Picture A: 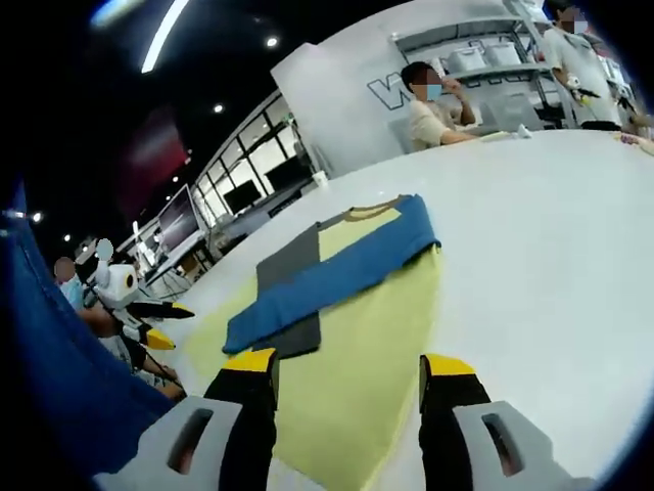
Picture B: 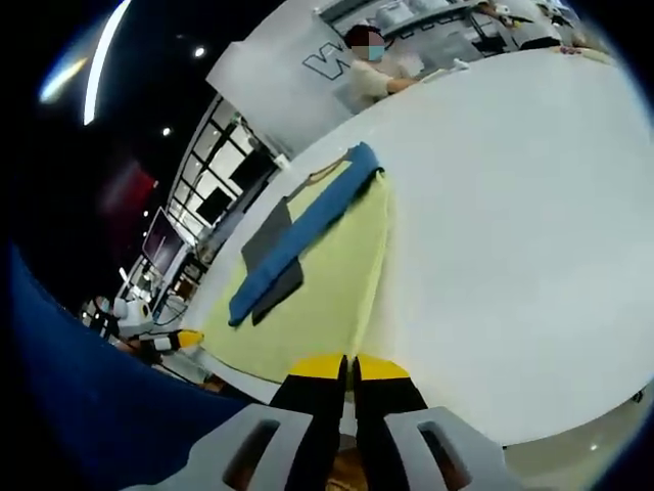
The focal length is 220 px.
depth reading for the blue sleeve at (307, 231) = 29.6 cm
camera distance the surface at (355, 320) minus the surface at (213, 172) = -381.4 cm
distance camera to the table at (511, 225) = 11.1 cm
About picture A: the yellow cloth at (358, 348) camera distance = 17.1 cm
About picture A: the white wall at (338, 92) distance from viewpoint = 228.2 cm
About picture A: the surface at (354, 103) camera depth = 233.3 cm
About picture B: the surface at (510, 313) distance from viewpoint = 8.4 cm
